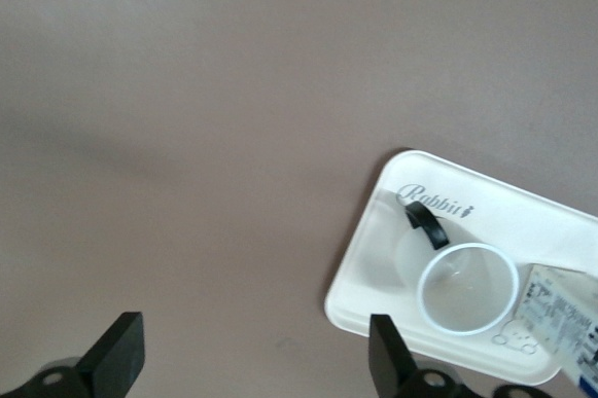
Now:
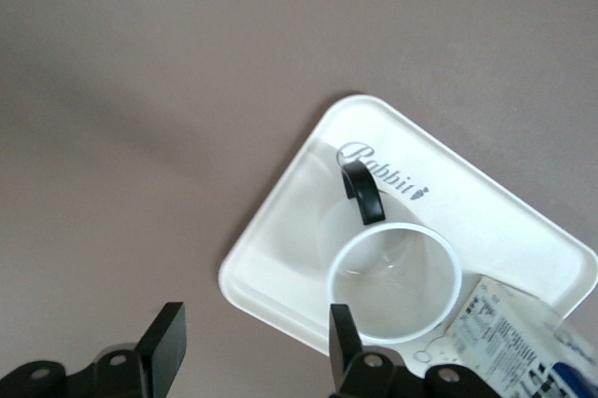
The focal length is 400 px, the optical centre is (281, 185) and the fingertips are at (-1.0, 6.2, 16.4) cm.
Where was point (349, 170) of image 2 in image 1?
[412, 210]
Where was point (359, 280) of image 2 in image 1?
[435, 288]
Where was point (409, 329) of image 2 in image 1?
[485, 320]
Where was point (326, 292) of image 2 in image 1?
[418, 304]
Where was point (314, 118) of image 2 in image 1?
[374, 174]
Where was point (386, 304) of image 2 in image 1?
[463, 304]
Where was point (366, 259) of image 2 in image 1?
[438, 271]
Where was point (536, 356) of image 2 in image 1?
[591, 321]
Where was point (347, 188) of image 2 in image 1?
[412, 222]
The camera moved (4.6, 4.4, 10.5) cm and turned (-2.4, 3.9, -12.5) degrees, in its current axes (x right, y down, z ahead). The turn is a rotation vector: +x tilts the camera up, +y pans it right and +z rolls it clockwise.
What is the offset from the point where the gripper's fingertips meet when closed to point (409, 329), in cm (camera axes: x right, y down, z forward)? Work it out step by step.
In image 1: (485, 320)
Lens distortion: small, but there's too little parallax to triangulate reliably
Depth: about 28.7 cm
Right of the camera = (x - centre x) * depth / focal length = (409 - 281) * 28.7 / 400 = 9.2 cm
Down from the camera = (y - centre y) * depth / focal length = (329 - 185) * 28.7 / 400 = 10.3 cm
Offset = (right, down, depth) - fingertips = (9.2, 10.3, 28.7) - (-1.0, 6.2, 16.4) = (10.2, 4.1, 12.3) cm
Between the fingers? no
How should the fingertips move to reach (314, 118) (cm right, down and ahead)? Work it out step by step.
In image 1: (374, 174)
Lens distortion: small
Without the rotation = (374, 174) rotated by (2.4, -3.9, 12.5) degrees = (348, 175)
Parallax in y = 175 - 118 = 57 px
Pixels from centre = 175 - 185 = -10 px
Depth = (focal length * move down - pixels from centre * move ahead) / parallax = (400 * 4.4 - (-10) * 10.5) / 57 = (1760 - (-105)) / 57 = 1865 / 57 = 32.7 cm
Right of the camera = (x - centre x) * depth / focal length = (314 - 281) * 32.7 / 400 = 2.7 cm
Down from the camera = (y - centre y) * depth / focal length = (118 - 185) * 32.7 / 400 = -5.5 cm
Offset = (right, down, depth) - fingertips = (2.7, -5.5, 32.7) - (-1.0, 6.2, 16.4) = (3.7, -11.7, 16.3) cm
Between the fingers? no
